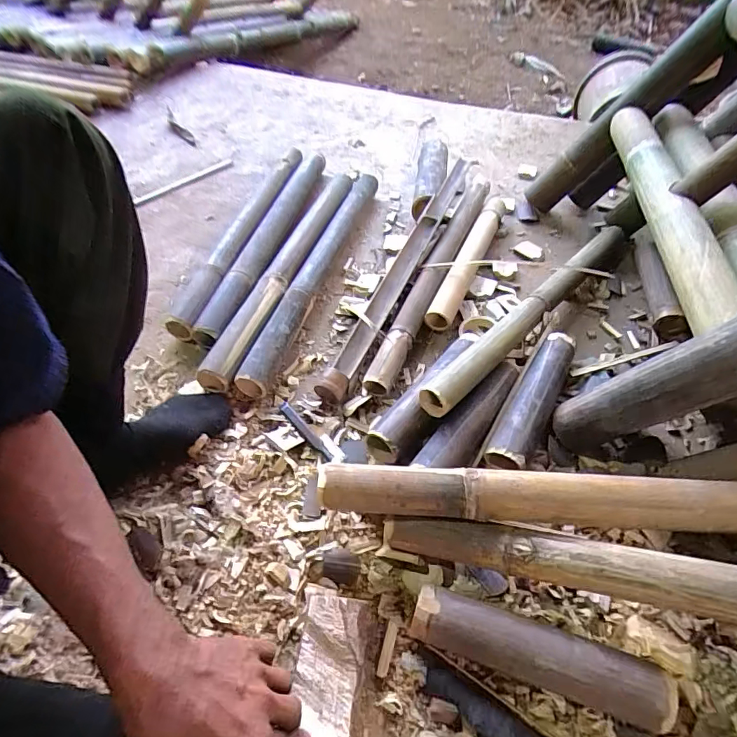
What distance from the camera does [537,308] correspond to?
2.437 feet

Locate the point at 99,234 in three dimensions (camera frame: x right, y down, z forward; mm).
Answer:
(-272, -136, 449)

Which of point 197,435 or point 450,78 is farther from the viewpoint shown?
point 450,78

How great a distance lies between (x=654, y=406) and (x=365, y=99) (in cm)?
127.4

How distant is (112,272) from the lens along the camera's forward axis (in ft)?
1.507

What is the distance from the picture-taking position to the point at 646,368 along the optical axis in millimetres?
552

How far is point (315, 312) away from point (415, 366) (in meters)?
0.226

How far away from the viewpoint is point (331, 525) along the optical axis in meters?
0.588

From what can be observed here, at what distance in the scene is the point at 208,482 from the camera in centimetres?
61.5

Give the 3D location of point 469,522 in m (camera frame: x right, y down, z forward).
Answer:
(0.119, 0.184, 0.527)

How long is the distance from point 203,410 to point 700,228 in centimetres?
73.7

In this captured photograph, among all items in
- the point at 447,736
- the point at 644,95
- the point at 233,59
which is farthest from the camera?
the point at 233,59

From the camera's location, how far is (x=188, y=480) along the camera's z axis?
2.068 feet

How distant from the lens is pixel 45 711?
0.370 metres

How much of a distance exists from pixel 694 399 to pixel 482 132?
105.8 cm

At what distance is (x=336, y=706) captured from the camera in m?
0.446

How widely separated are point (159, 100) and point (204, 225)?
2.112ft

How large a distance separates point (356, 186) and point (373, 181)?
51 mm

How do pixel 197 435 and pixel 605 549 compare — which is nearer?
pixel 605 549

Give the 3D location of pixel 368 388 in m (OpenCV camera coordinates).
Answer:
(0.001, 0.032, 0.716)

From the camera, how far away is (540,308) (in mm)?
745

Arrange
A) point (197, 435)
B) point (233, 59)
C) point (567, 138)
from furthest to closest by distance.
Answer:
point (233, 59) → point (567, 138) → point (197, 435)
